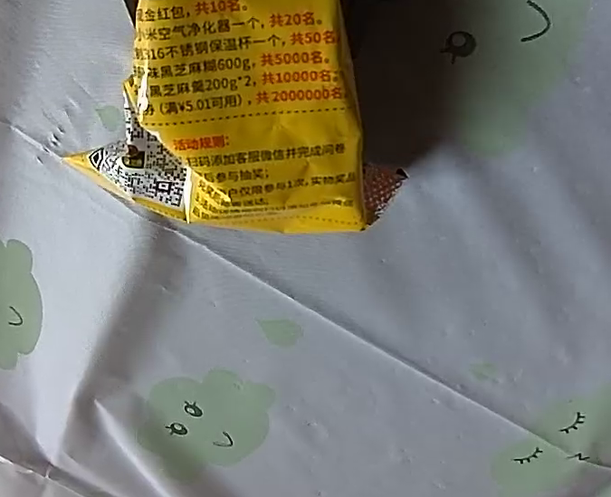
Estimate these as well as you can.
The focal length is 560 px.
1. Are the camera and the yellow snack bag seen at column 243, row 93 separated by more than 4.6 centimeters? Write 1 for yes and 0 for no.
1
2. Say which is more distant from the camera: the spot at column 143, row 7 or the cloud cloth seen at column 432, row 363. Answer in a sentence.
Of the spot at column 143, row 7 and the cloud cloth seen at column 432, row 363, the one farther from the camera is the cloud cloth seen at column 432, row 363.
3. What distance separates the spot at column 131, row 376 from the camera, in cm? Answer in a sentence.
The distance between the camera and the spot at column 131, row 376 comes out to 18.9 centimeters.
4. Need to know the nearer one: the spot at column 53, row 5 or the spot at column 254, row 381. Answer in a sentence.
For the spot at column 53, row 5 versus the spot at column 254, row 381, closer to the camera is the spot at column 53, row 5.
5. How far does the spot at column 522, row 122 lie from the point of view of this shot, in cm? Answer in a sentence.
The distance from the camera to the spot at column 522, row 122 is 12.5 centimeters.
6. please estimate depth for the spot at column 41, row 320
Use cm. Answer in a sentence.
The camera depth at the spot at column 41, row 320 is 18.3 centimeters.
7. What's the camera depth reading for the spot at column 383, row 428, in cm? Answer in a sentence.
The distance from the camera to the spot at column 383, row 428 is 18.4 centimeters.
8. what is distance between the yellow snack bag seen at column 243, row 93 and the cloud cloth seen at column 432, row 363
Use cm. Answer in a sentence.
distance from the yellow snack bag seen at column 243, row 93 to the cloud cloth seen at column 432, row 363 is roughly 10.8 centimeters
